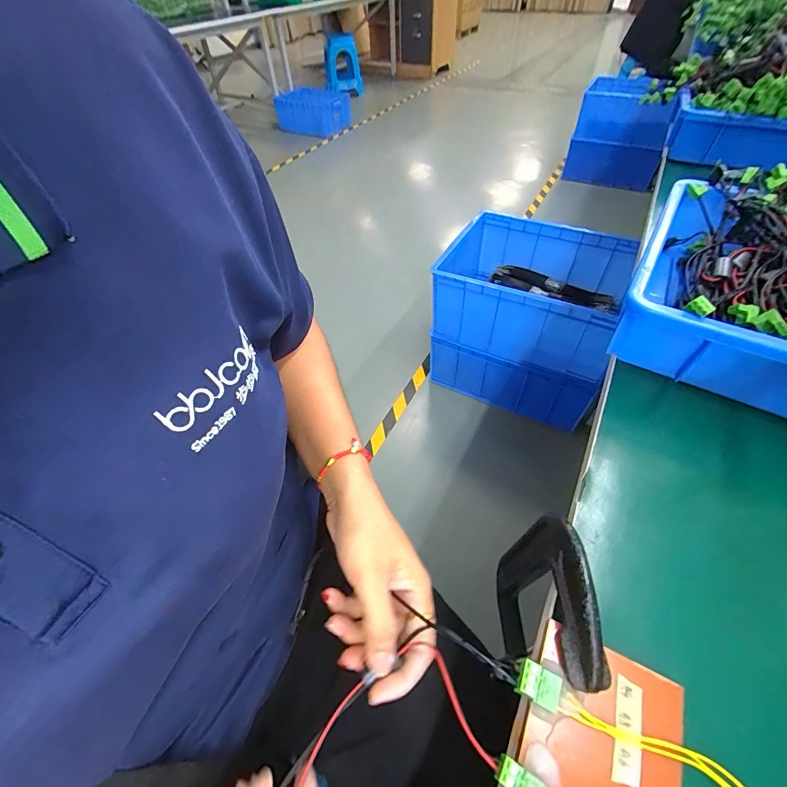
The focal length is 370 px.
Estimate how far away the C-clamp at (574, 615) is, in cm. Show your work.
Edge pixels: (548, 514), (581, 691)
Real size ≈ 13.3 cm
Size in pixels = sqrt((581 - 548)^2 + (691 - 514)^2) = 180 px
Distance from the camera = focal length * real size / size in pixels = 370 * 13.3 / 180 = 27.3 cm
